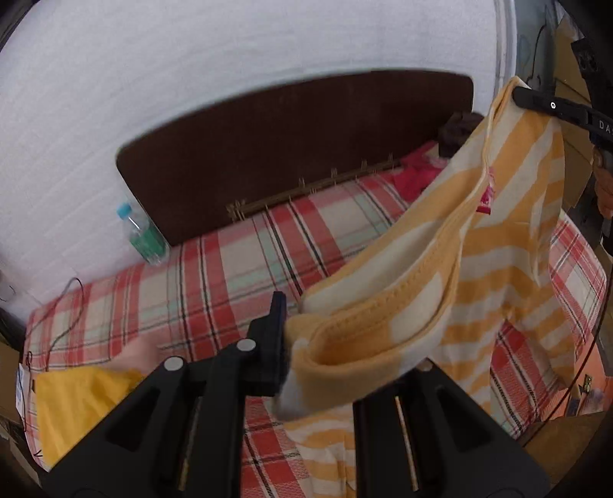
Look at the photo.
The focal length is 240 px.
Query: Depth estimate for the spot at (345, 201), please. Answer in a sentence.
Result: The camera is separated from the spot at (345, 201) by 44.4 centimetres.
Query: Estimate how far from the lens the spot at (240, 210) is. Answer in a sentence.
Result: The camera sees the spot at (240, 210) at a depth of 44.1 centimetres.
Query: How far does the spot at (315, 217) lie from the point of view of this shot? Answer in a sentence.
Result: The spot at (315, 217) is at a depth of 43.1 centimetres.
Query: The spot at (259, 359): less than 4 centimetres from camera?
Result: no
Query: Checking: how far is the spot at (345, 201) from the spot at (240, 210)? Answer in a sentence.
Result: Measured in 3D, the distance from the spot at (345, 201) to the spot at (240, 210) is 20.1 centimetres.
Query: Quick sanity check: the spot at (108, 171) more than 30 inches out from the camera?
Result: no
